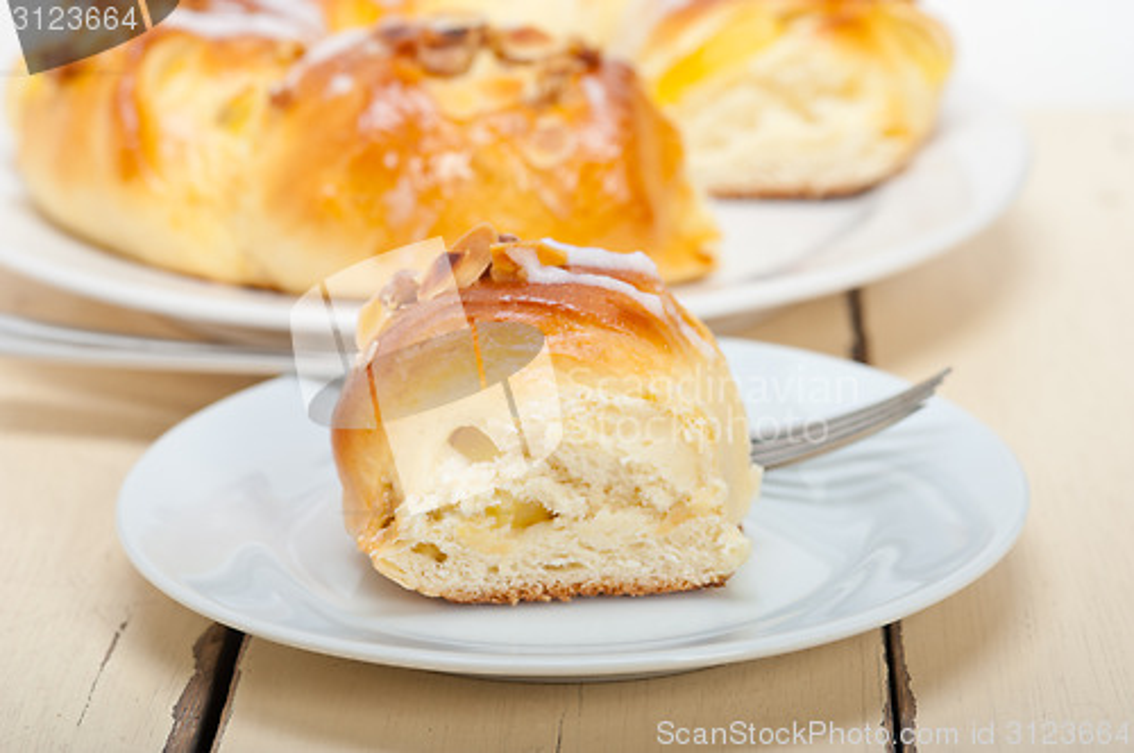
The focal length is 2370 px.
camera to the silver fork at (842, 427) distance pls
Answer in centimeters.
45.9
